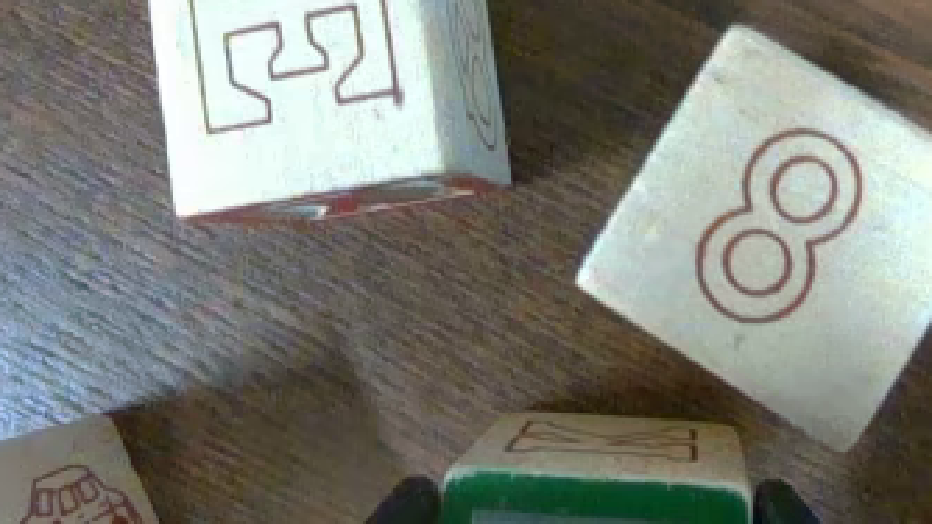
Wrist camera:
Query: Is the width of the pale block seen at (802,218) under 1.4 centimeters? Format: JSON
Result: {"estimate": false}
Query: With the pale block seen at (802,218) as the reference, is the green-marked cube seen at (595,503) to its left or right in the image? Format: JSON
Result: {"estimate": "left"}
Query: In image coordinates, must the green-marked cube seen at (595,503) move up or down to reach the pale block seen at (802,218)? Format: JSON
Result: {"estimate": "up"}
